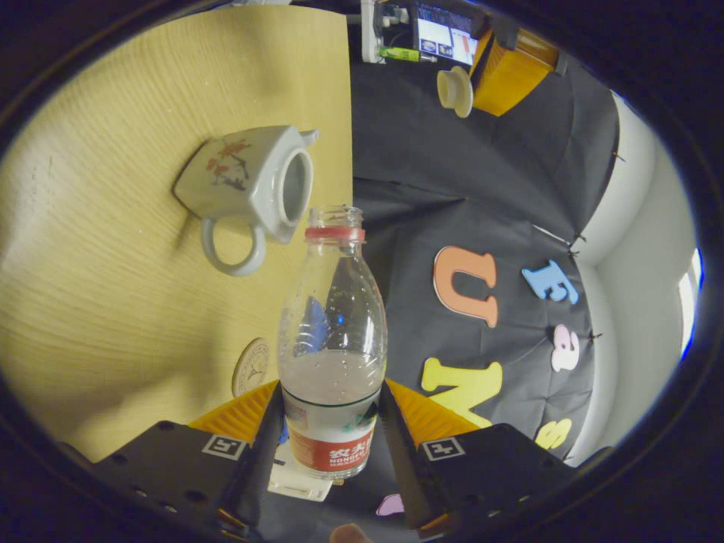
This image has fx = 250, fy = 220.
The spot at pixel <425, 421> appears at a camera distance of 89 millimetres.
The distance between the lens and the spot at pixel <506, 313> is 757 millimetres.
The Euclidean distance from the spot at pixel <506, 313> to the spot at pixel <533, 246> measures 524 millimetres.
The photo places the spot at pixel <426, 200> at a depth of 975 millimetres.
